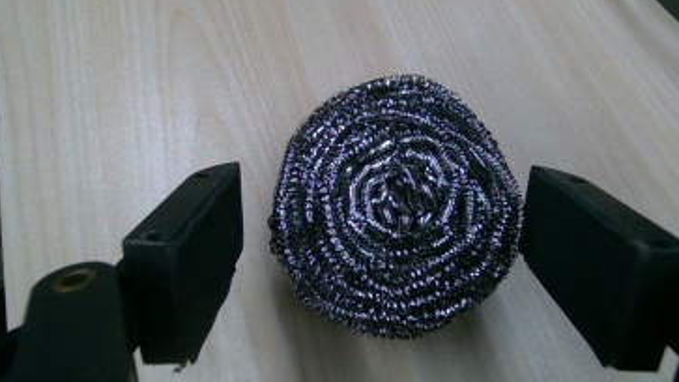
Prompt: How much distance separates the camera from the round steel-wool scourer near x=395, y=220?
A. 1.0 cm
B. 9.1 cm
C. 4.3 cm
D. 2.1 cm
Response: B

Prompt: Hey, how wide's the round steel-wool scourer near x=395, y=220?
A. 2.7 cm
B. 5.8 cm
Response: B

